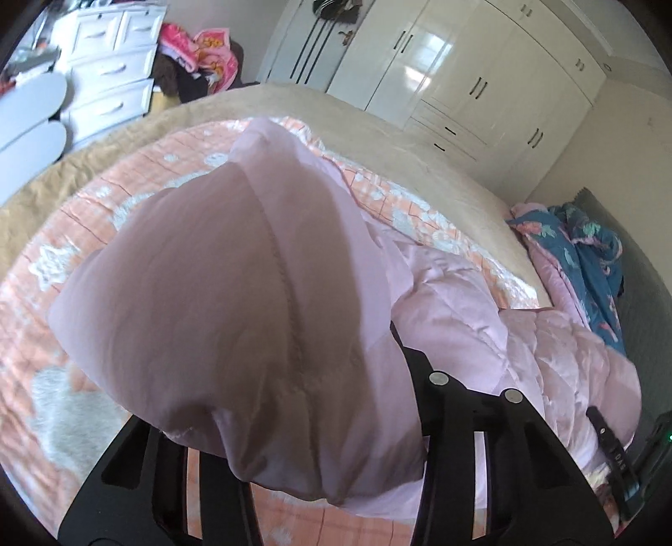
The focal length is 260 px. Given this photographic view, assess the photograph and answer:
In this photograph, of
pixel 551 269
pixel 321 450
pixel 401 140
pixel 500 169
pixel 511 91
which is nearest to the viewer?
pixel 321 450

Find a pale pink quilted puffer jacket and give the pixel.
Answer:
(483,319)

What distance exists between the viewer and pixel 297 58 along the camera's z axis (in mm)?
2236

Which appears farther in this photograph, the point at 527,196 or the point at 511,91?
the point at 527,196

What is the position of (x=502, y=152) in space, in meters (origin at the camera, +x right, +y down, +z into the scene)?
(1.694, -1.170, 2.038)

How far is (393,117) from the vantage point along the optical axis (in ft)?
6.916

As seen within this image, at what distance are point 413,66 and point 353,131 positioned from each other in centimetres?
167.3

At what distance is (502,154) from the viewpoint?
6.729ft

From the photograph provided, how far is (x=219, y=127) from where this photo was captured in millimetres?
459

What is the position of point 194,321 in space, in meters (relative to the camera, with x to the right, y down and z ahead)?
(-0.039, 0.015, 0.062)

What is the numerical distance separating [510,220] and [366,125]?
88.5 centimetres

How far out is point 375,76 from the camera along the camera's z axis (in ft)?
6.115

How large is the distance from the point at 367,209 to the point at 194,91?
135.3 centimetres

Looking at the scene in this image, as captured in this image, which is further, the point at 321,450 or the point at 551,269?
the point at 551,269

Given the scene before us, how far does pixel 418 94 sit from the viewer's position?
1.907m

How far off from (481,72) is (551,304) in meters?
2.172

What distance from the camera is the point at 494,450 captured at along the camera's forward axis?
52 mm

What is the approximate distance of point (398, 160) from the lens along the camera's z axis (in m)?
0.847
